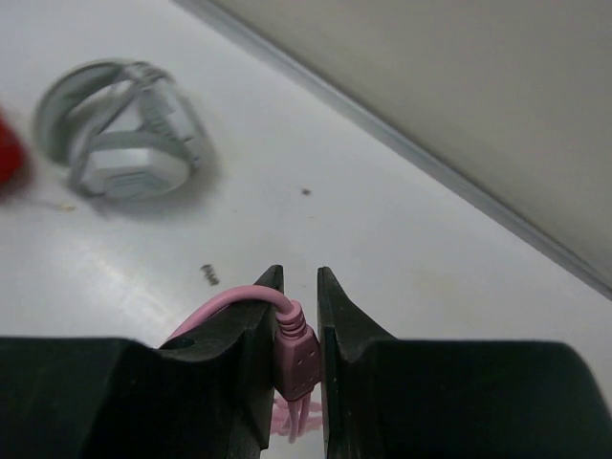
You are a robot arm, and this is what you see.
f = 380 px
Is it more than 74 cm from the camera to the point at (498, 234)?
no

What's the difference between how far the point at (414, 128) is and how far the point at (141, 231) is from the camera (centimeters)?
12.9 cm

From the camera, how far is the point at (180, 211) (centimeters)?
47.1 cm

